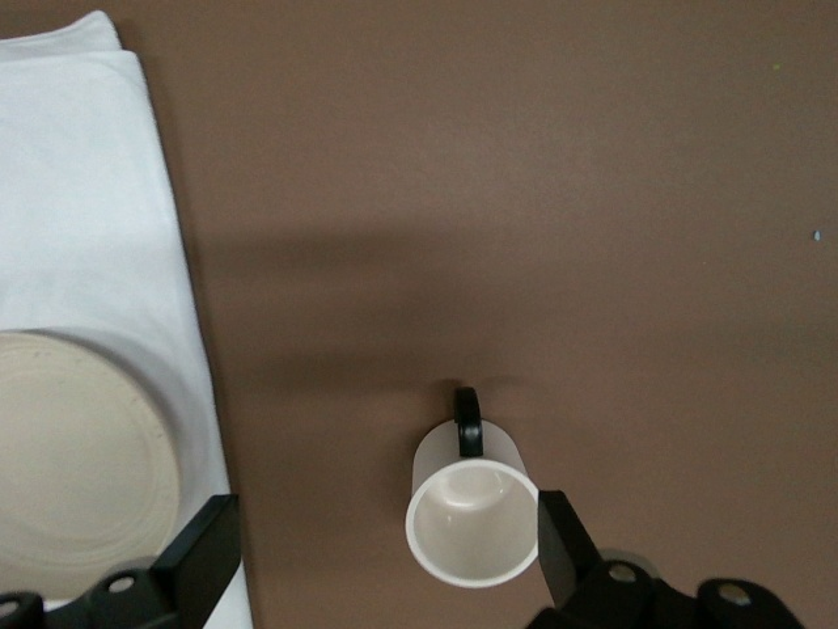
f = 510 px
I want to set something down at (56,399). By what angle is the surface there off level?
1°
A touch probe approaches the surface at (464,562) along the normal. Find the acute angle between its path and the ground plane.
2°
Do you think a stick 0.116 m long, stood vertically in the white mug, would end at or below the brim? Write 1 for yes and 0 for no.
0
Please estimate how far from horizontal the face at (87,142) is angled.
0°
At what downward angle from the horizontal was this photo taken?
78°
